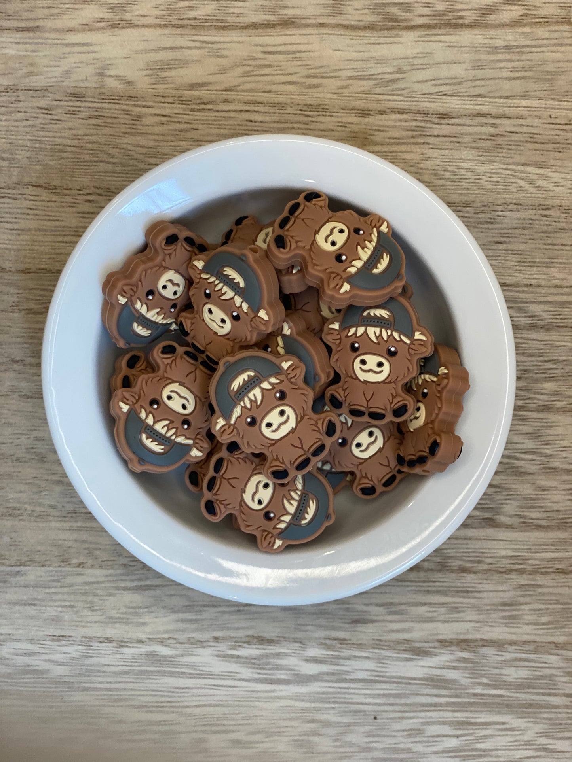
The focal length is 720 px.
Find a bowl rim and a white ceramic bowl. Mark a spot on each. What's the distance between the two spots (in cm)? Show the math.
Bowl rim: pixel (255, 591), depth ≈ 16.3 cm
White ceramic bowl: pixel (164, 497), depth ≈ 17.4 cm
Offset across the image ≈ 3.0 cm
Depth offset = 17.4 - 16.3 = 1.1 cm
Total distance = sqrt(offset across the image^2 + depth offset^2) = sqrt(3.0^2 + 1.1^2) = 3.2 cm
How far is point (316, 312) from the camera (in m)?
0.174
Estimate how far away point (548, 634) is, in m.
0.203
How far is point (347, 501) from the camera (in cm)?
18.3
